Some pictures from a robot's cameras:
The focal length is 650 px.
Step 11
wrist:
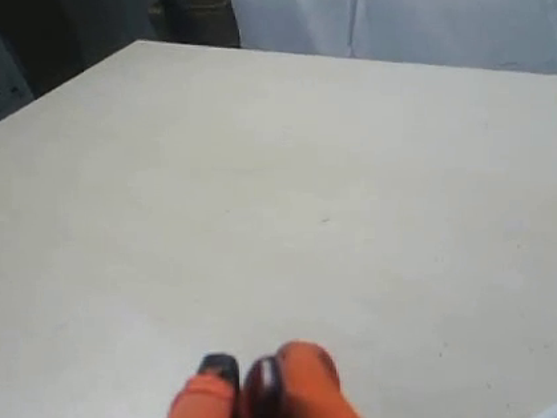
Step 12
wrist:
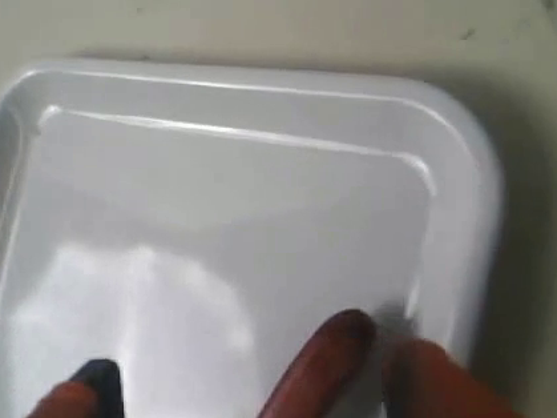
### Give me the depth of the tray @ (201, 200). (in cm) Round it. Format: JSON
{"result_cm": 19}

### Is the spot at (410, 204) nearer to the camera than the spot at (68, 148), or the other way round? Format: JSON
{"result": "spot at (410, 204)"}

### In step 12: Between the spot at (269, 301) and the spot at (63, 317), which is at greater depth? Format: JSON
{"result": "spot at (63, 317)"}

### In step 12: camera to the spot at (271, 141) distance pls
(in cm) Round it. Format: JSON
{"result_cm": 18}

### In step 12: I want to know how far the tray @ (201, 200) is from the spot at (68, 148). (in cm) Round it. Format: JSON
{"result_cm": 6}

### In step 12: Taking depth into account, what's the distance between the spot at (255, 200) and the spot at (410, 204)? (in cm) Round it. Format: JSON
{"result_cm": 5}

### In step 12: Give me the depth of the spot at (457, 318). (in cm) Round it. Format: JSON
{"result_cm": 15}

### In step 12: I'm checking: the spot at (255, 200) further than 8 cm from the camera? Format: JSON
{"result": true}

